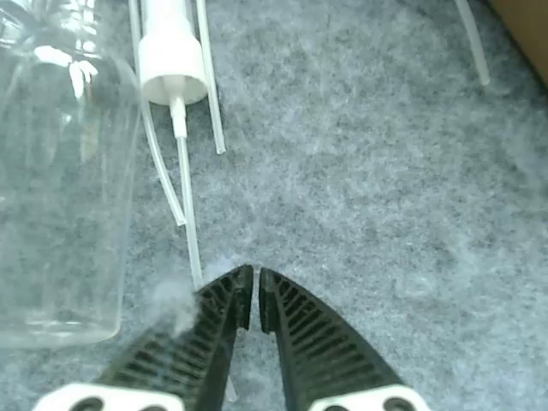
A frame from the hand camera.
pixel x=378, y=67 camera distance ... 145mm
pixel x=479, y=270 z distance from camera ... 134mm
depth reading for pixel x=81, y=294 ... 137mm
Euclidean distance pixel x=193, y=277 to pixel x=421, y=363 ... 84mm
